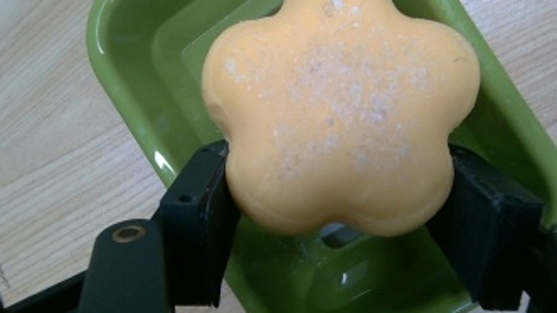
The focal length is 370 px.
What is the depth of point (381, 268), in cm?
12.1
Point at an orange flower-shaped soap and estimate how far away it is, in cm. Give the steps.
Position in the image: (342, 81)
Edge pixels: (204, 97), (473, 102)
Span in pixels = sqrt((473 - 204)**2 + (102 - 97)**2) = 269 px
Actual span ~ 5.8 cm
Depth = focal length * actual span / span in pixels = 370 * 5.8 / 269 = 8.0 cm
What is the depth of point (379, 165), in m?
0.08
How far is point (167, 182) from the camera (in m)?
0.10
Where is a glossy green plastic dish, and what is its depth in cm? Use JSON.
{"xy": [342, 302], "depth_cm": 12.2}
